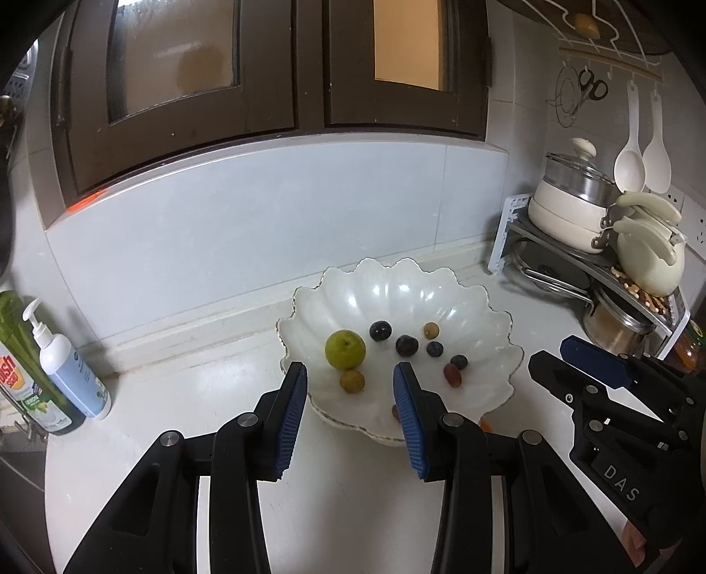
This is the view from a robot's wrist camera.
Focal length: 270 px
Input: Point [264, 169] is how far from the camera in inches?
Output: Around 11.0 inches.
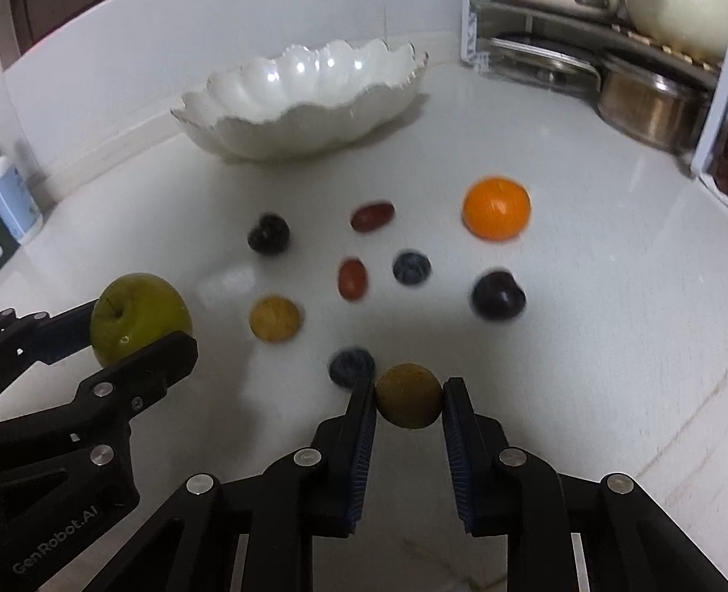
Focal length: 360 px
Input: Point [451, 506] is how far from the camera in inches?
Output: Around 5.2 inches.
